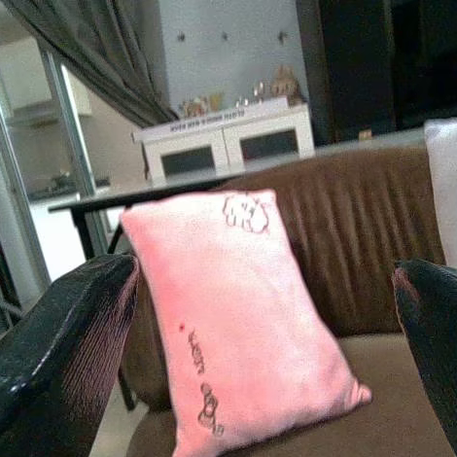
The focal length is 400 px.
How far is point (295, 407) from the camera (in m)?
0.48
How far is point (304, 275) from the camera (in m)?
0.76
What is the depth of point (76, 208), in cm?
107.7
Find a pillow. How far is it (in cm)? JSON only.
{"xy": [258, 369], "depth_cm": 49.3}
